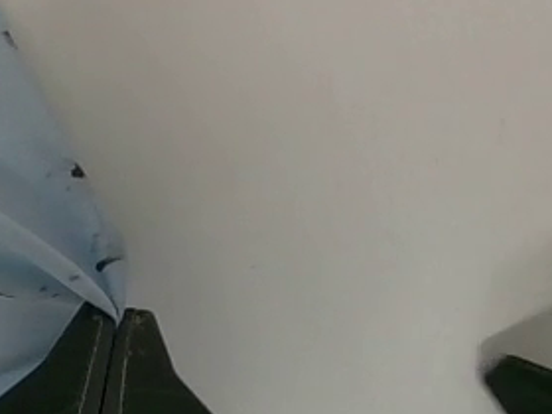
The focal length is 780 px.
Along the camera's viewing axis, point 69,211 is 6.8 inches out.
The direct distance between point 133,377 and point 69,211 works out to 3.2 inches.
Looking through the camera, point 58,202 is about 6.8 inches away.
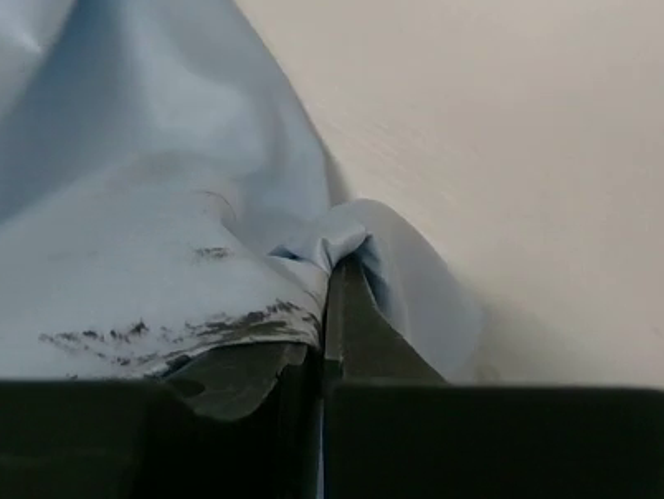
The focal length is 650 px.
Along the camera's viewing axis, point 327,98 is 13.8 inches out.
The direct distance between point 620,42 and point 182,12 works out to 9.4 inches.
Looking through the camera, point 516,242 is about 12.8 inches away.
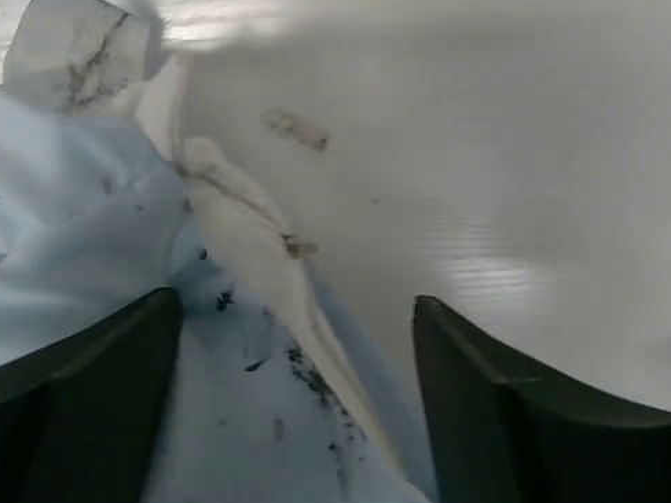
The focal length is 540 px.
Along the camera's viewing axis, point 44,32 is 7.1 inches out.
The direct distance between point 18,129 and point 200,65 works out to 3.7 inches.
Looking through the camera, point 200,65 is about 8.6 inches away.
